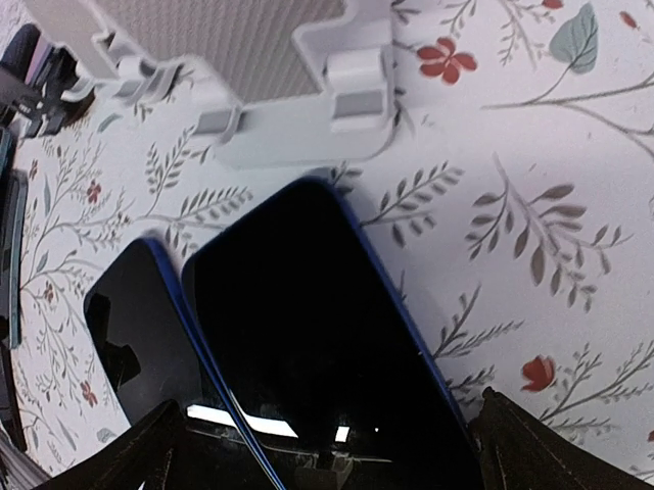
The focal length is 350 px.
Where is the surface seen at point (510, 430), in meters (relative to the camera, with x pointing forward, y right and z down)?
(0.074, 0.048, 0.049)

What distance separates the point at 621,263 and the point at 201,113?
0.148 meters

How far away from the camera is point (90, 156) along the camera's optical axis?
0.162m

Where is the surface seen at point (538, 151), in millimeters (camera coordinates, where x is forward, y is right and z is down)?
(90, 63, -28)

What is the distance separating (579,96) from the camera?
0.274 feet

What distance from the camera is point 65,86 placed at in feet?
0.532

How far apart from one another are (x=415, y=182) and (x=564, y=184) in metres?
0.047

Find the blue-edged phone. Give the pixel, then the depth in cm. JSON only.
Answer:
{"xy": [306, 336], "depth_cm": 10.7}

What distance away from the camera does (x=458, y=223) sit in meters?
0.098

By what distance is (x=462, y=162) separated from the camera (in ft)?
0.321

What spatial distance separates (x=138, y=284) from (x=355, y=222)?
9.8 centimetres

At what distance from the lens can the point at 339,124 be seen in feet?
0.297

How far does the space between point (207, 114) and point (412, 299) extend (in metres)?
0.092

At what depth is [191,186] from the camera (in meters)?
0.133

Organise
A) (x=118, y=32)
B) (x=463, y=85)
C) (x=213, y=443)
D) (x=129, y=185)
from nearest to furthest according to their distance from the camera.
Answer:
(x=118, y=32) → (x=463, y=85) → (x=213, y=443) → (x=129, y=185)

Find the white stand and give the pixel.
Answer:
(295, 101)

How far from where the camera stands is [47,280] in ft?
0.595

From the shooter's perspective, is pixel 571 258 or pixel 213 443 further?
pixel 213 443

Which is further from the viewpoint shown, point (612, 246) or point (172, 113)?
point (172, 113)
